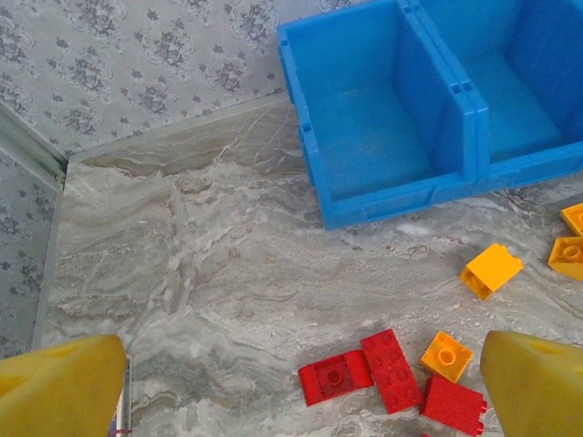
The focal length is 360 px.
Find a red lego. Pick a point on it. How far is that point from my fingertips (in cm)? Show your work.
Where the fingertips would meet: pixel (300, 353), depth ≈ 9.3 cm
Red lego: pixel (399, 391), depth ≈ 29.8 cm
Ahead = object depth − fingertip depth = 29.8 − 9.3 = 20.5 cm
Right of the fingertips ≈ 8.6 cm
Down from the fingertips ≈ 10.9 cm
Distance = √(ahead² + right² + down²) = √(20.5² + 8.6² + 10.9²) = 24.8 cm
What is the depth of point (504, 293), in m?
0.339
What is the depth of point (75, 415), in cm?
7.5
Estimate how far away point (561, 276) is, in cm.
33.7
